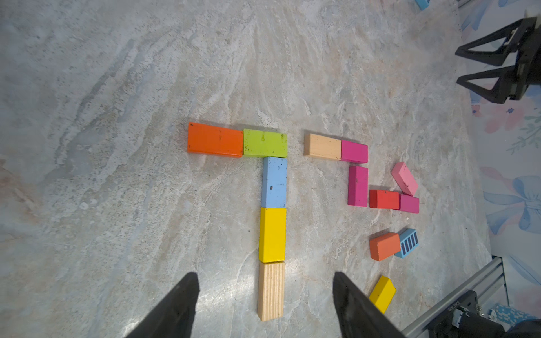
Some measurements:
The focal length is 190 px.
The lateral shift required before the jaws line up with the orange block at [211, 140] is 6 centimeters left.
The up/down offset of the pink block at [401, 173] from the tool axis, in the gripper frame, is 7 centimeters down.
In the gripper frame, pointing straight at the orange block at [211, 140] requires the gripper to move up.
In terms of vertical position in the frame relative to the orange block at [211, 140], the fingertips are further down.
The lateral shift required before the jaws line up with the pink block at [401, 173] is 25 centimeters right.
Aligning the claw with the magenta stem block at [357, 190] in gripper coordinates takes 14 centimeters right and 7 centimeters down.
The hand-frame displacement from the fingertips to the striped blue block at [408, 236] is 26 centimeters right, 17 centimeters down and 20 centimeters forward.
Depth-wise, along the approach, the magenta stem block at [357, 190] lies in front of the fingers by 19 centimeters.
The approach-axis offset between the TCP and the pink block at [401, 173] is 25 centimeters.
